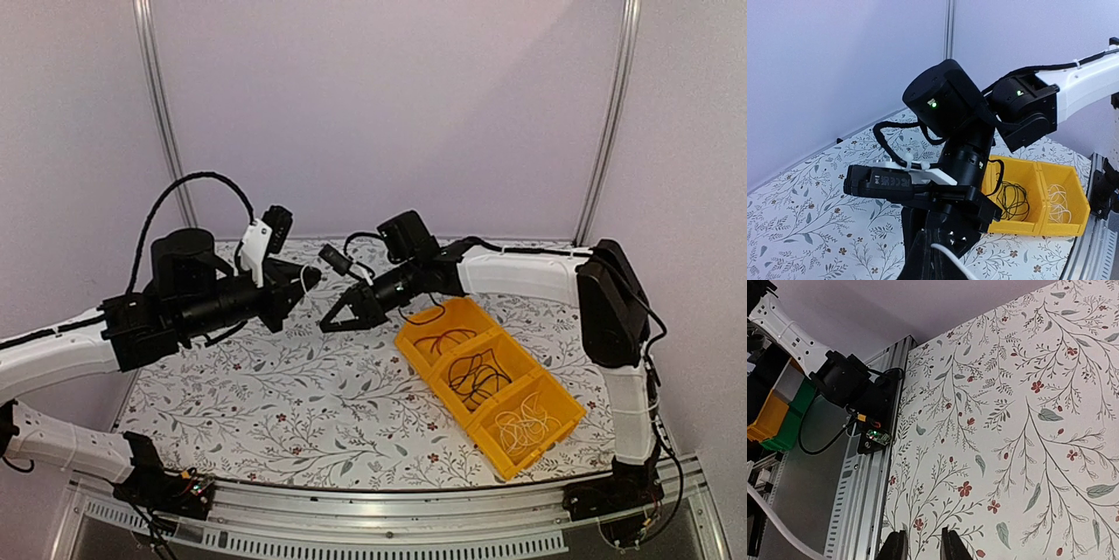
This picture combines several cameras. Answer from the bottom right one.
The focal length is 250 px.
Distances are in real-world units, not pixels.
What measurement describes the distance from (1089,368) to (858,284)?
492mm

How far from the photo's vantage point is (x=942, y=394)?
0.413 metres

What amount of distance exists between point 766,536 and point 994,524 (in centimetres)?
60.5

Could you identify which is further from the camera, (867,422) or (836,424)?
(836,424)

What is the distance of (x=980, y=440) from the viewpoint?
12.71 inches

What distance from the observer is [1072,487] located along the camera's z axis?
22.2 centimetres

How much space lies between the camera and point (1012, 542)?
22.9 cm

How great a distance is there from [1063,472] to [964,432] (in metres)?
0.149

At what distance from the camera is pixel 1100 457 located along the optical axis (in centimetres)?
21.8

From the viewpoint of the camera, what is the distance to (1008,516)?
0.811ft

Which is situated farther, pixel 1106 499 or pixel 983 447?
pixel 983 447

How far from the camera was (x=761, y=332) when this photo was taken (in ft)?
1.222

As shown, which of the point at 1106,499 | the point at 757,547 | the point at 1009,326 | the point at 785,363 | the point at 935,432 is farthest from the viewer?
the point at 785,363

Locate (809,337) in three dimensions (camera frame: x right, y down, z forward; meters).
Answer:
(-0.209, -0.140, 0.372)

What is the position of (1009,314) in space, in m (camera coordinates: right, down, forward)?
(0.146, -0.195, 0.423)

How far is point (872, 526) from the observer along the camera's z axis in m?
0.346

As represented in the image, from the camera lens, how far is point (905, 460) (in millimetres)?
382

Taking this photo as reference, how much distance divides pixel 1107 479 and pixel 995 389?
0.201 m

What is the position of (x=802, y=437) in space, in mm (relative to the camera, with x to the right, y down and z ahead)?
(-389, 55, 674)

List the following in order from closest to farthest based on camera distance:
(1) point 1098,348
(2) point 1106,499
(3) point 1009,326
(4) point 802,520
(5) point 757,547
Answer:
(2) point 1106,499 → (1) point 1098,348 → (3) point 1009,326 → (4) point 802,520 → (5) point 757,547

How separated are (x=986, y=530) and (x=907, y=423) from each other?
23.4cm

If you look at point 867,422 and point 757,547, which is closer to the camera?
point 867,422

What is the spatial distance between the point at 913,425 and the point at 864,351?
34.5 cm
